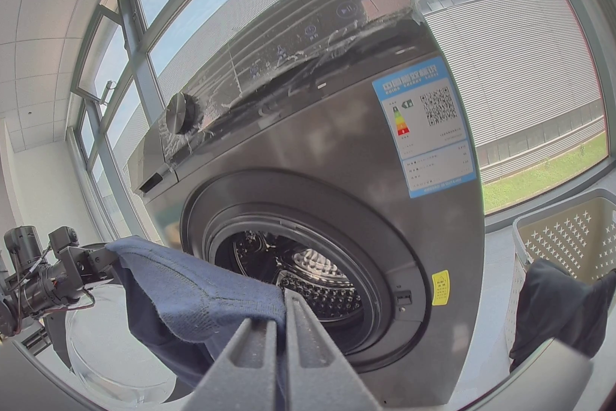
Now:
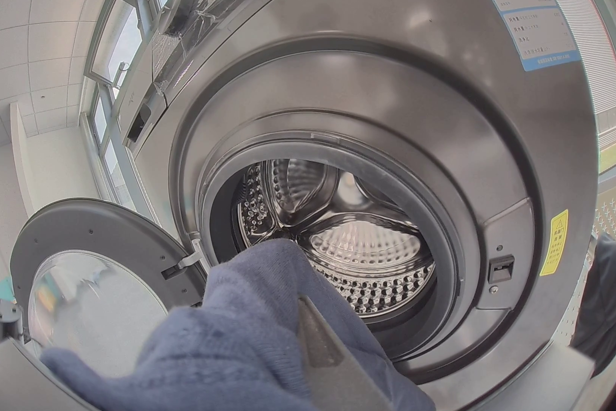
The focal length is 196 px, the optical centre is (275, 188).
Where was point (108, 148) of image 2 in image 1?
[96, 163]
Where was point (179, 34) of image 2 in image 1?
[186, 135]
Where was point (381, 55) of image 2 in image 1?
[318, 184]
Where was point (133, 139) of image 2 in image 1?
[144, 190]
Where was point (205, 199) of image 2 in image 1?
[211, 245]
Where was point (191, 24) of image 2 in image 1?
[195, 132]
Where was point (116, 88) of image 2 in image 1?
[104, 105]
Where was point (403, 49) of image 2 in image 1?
[331, 184]
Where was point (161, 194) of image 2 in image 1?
[172, 236]
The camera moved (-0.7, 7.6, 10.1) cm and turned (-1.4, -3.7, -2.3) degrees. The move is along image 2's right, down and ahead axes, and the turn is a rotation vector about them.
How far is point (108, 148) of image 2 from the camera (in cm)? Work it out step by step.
Same point in image 1: (96, 163)
Lens distortion: too large to triangulate
Depth ≈ 244.4 cm
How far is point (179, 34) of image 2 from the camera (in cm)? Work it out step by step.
Same point in image 1: (186, 135)
Lens distortion: too large to triangulate
Depth ≈ 16.0 cm
